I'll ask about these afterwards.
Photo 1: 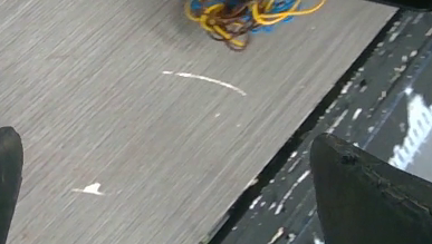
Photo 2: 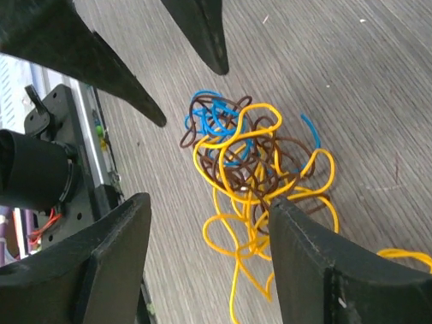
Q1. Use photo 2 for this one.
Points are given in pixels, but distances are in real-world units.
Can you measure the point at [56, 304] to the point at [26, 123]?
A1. 38.4cm

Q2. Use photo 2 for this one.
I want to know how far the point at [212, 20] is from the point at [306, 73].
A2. 9.9cm

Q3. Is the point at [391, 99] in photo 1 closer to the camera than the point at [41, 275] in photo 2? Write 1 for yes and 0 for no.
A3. 0

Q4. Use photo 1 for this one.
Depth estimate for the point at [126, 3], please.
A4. 32.8cm

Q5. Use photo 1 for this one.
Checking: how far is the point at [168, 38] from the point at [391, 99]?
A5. 26.5cm

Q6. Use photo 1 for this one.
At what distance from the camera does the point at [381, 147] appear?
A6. 50.3cm

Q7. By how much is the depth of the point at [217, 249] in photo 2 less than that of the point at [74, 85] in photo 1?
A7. 7.0cm

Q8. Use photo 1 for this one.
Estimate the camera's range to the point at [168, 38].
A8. 35.2cm

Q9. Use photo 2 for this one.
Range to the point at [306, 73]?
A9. 24.0cm

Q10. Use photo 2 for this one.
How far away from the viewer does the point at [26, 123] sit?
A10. 39.5cm

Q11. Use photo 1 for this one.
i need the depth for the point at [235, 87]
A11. 39.3cm

